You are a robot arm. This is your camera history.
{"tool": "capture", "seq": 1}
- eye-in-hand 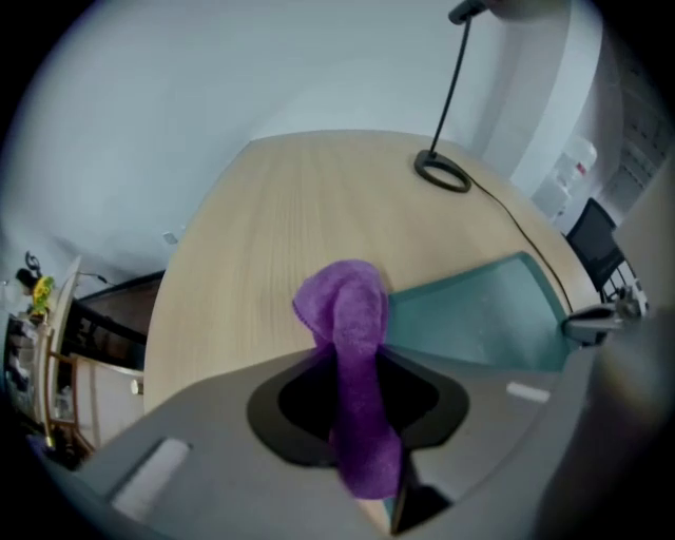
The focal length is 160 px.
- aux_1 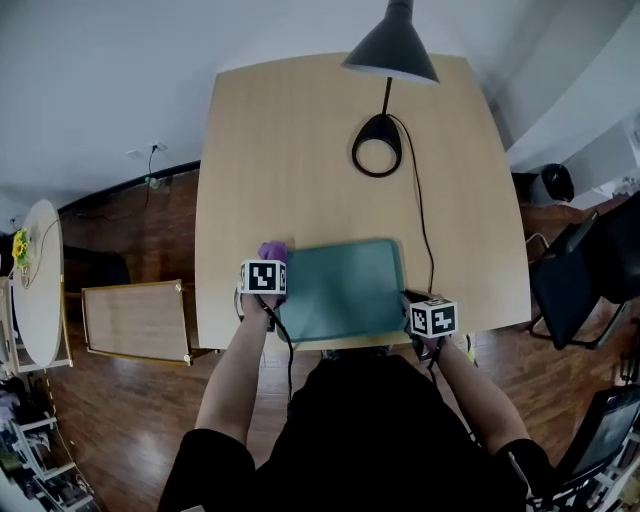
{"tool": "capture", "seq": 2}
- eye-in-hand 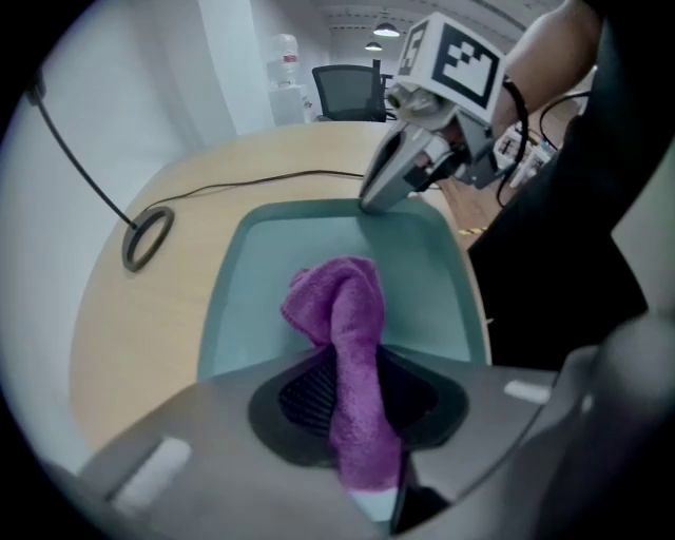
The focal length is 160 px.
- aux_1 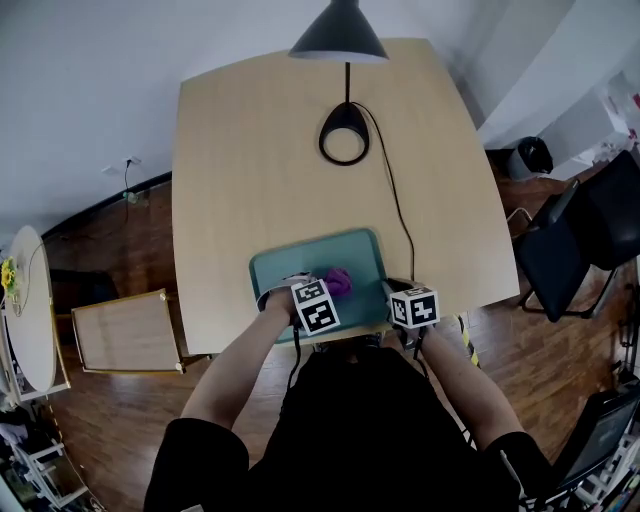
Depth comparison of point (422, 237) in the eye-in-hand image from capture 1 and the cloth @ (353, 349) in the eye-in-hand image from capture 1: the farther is point (422, 237) in the eye-in-hand image from capture 1.
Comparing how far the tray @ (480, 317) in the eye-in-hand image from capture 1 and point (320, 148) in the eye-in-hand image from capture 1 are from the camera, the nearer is the tray @ (480, 317) in the eye-in-hand image from capture 1.
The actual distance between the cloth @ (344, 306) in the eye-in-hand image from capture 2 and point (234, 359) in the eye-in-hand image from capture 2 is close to 10.7 cm.
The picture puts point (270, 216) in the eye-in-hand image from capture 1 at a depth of 21.4 cm.
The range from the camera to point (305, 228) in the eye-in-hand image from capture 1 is 20.1 cm.
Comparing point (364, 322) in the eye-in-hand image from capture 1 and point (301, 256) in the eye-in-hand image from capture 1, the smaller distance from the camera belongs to point (364, 322) in the eye-in-hand image from capture 1.
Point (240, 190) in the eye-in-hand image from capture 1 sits 26.2 cm from the camera.
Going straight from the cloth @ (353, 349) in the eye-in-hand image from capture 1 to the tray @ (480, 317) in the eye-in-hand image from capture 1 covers 15.1 cm.
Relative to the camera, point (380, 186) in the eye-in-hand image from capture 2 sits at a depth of 14.0 cm.
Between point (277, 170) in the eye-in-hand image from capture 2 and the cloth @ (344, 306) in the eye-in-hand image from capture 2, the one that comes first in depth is the cloth @ (344, 306) in the eye-in-hand image from capture 2.
